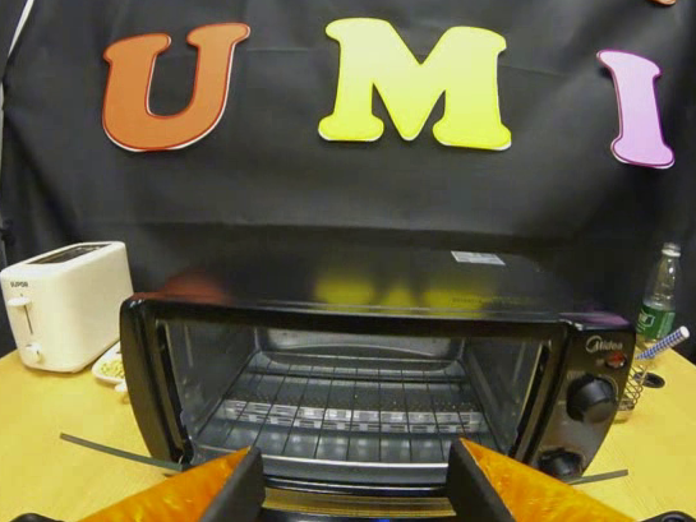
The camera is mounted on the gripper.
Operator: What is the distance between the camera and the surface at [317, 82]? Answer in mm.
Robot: 623 millimeters.
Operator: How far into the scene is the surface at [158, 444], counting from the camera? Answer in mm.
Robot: 243 millimeters.
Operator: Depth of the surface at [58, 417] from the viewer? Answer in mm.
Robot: 320 millimeters.
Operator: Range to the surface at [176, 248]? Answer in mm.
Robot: 670 millimeters.
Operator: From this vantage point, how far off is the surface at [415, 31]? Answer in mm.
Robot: 615 millimeters.
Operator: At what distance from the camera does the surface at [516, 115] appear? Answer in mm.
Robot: 620 millimeters.
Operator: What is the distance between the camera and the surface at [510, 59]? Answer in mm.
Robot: 614 millimeters.
